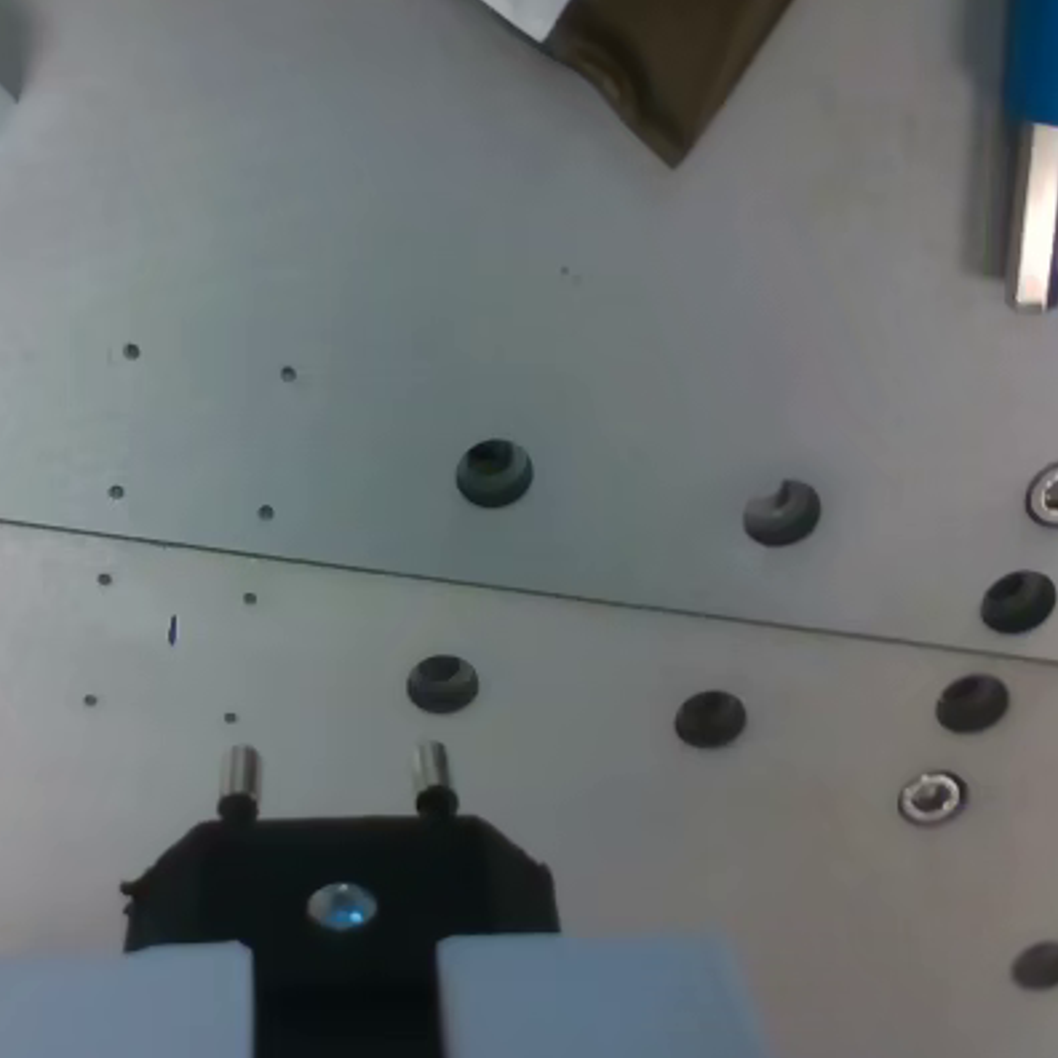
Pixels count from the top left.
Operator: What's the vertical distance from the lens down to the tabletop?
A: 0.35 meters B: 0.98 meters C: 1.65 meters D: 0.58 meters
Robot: A
